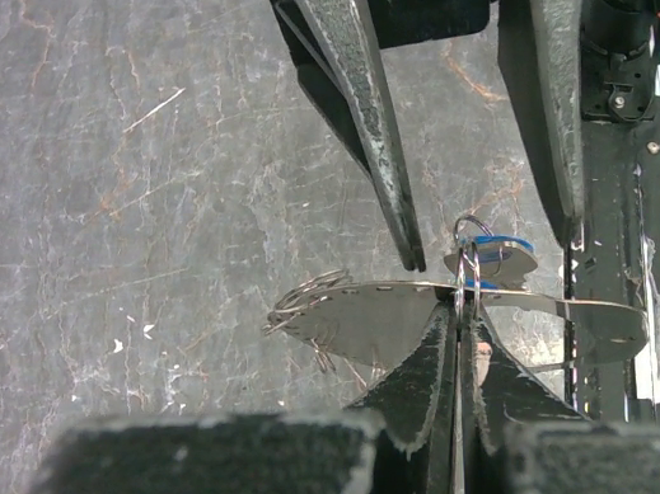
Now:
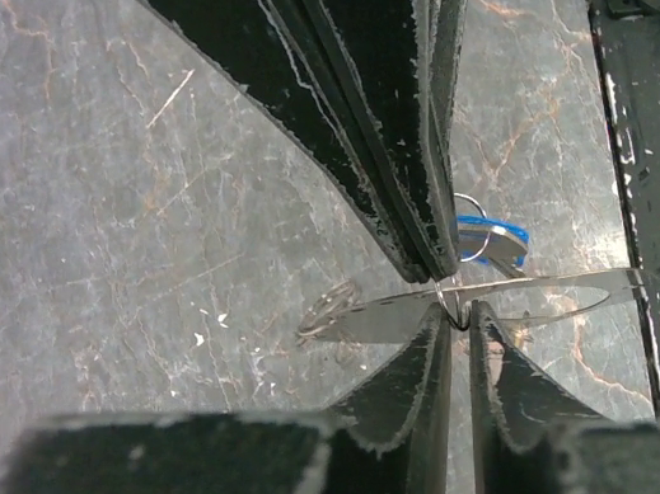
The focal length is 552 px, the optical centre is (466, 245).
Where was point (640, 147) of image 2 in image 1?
[590, 238]
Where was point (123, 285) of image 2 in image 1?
[54, 277]
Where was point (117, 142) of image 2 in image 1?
[90, 140]
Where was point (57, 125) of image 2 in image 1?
[34, 112]
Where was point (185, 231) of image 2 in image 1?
[133, 236]
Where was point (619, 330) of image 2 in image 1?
hidden
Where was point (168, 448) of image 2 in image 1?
on the gripper
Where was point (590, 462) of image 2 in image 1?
on the gripper
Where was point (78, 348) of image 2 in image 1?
out of view
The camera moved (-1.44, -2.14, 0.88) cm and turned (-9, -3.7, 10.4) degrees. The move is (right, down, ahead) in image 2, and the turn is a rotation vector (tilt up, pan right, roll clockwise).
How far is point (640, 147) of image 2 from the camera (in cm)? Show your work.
In image 1: (590, 238)
Lens distortion: small
Corrected for the turn = (590, 238) rotated by (9, 3.7, -10.4) degrees = (619, 123)
Parallax in y = 123 - 147 = -24 px
Pixels from centre = 123 - 245 = -122 px
Depth = (focal length * move down - pixels from centre * move ahead) / parallax = (552 * (-2.14) - (-122) * 0.88) / (-24) = (-1181.28 - (-107.36)) / (-24) = -1073.92 / (-24) = 44.7 cm
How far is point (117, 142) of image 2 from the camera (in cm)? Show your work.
In image 1: (90, 140)
Lens distortion: small
Corrected for the turn = (90, 140) rotated by (9, 3.7, -10.4) degrees = (109, 121)
Parallax in y = 121 - 142 = -21 px
Pixels from centre = 121 - 245 = -124 px
Depth = (focal length * move down - pixels from centre * move ahead) / parallax = (552 * (-2.14) - (-124) * 0.88) / (-21) = (-1181.28 - (-109.12)) / (-21) = -1072.16 / (-21) = 51.1 cm
